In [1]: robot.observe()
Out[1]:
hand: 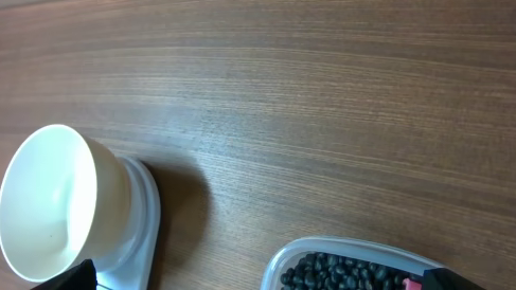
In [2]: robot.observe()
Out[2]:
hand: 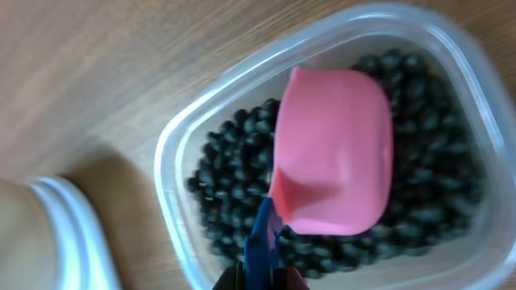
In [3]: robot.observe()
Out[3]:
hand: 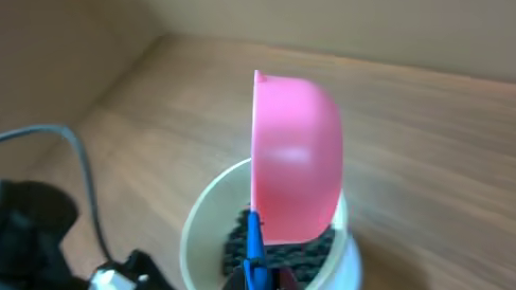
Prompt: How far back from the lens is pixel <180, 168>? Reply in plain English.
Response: Maybe 591 millimetres.

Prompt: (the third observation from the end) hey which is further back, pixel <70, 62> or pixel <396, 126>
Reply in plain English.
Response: It would be pixel <70, 62>.

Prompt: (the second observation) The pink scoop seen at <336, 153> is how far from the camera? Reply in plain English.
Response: Roughly 135 millimetres.

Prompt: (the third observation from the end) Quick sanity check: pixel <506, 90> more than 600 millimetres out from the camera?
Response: no

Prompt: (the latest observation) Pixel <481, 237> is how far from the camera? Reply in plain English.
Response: Looks like 319 millimetres.

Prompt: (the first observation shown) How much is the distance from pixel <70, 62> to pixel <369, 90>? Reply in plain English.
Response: approx 479 millimetres

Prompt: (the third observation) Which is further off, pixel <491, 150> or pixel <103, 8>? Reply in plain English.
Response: Looks like pixel <103, 8>.

